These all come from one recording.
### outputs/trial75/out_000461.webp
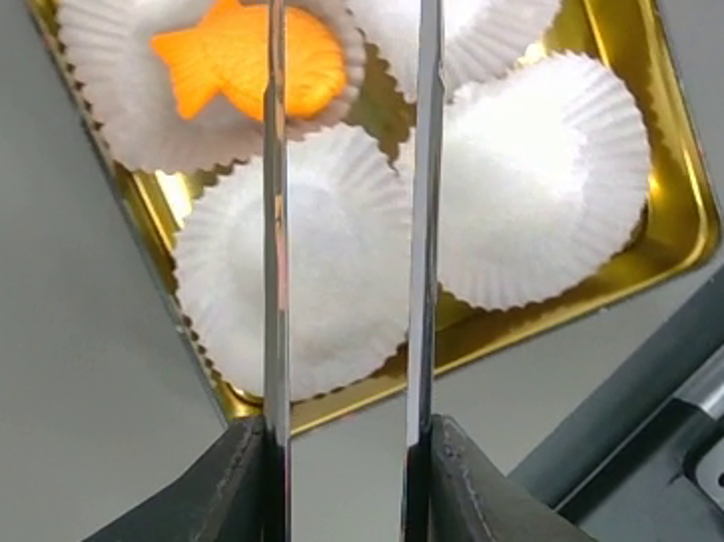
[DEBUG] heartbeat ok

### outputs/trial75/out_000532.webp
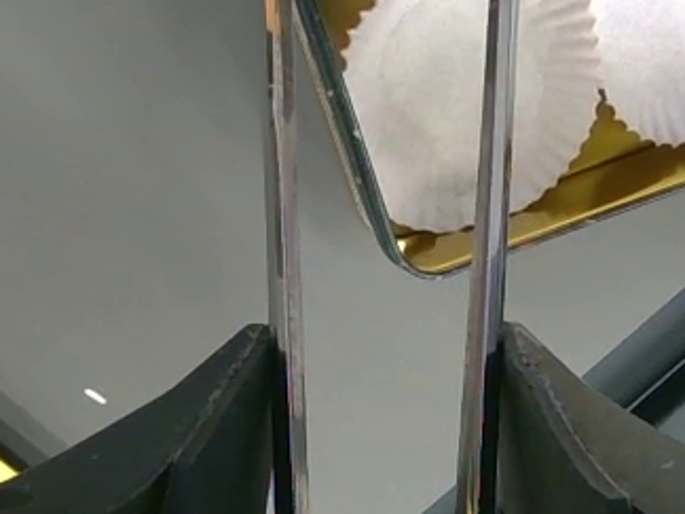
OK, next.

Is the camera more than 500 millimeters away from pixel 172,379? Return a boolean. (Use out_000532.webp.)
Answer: False
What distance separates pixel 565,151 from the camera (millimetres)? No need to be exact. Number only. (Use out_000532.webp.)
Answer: 255
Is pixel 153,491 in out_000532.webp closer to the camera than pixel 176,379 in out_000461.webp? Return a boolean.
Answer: True
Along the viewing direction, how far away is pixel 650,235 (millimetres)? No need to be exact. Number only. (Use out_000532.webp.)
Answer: 295
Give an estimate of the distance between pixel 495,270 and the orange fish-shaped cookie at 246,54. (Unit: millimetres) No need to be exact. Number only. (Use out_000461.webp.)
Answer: 110
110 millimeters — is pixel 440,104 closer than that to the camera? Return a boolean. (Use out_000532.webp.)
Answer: False
